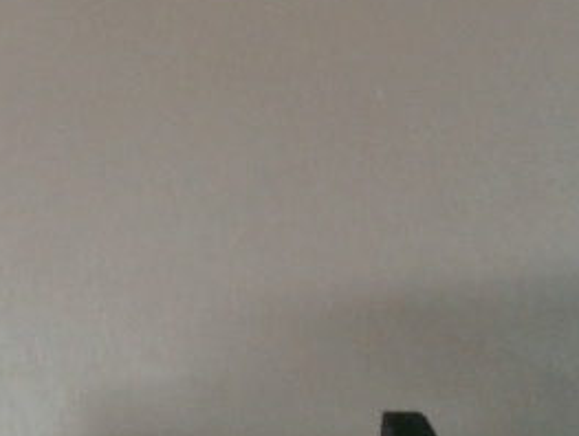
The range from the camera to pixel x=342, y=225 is 25.1 centimetres.
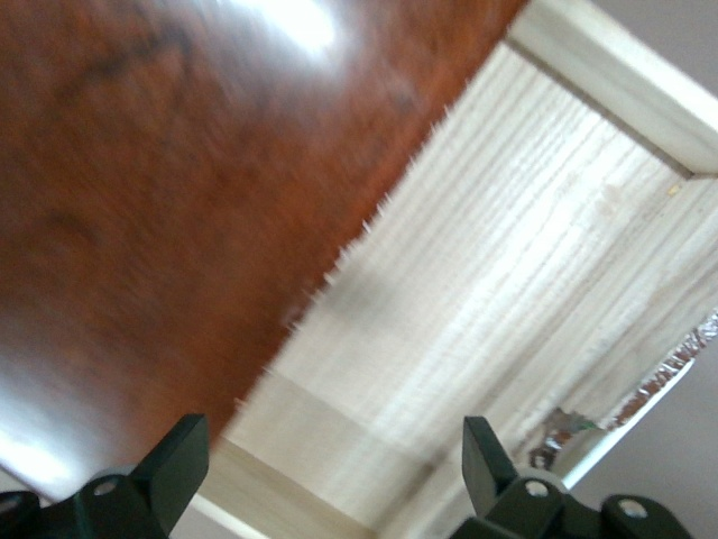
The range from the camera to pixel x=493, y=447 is 12.7 centimetres.
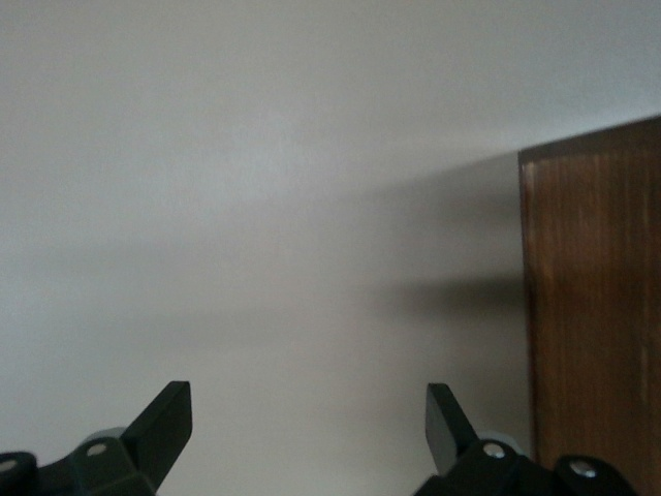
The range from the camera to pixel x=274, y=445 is 43.3 centimetres.
